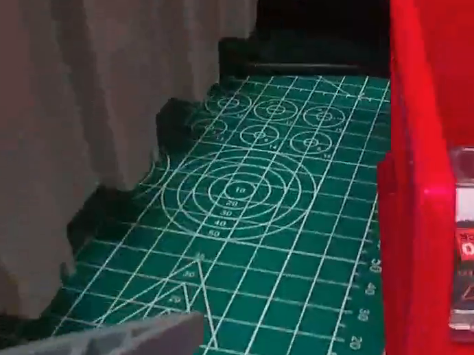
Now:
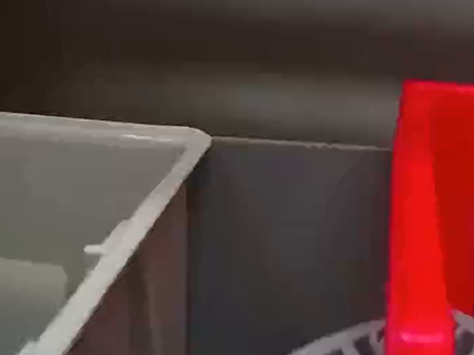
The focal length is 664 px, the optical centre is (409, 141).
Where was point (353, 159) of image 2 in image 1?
out of view
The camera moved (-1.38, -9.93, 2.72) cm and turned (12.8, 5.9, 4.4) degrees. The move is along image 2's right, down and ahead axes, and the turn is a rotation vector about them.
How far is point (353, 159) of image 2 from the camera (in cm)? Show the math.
Same point in image 1: out of view, so can't triangulate
Estimated depth ≈ 18.2 cm
